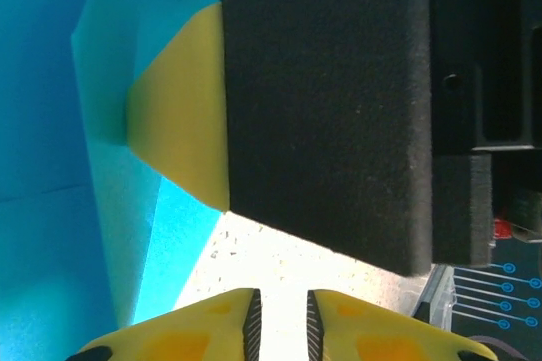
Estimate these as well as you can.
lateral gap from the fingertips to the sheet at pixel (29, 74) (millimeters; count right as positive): -63
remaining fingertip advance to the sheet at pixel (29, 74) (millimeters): 25
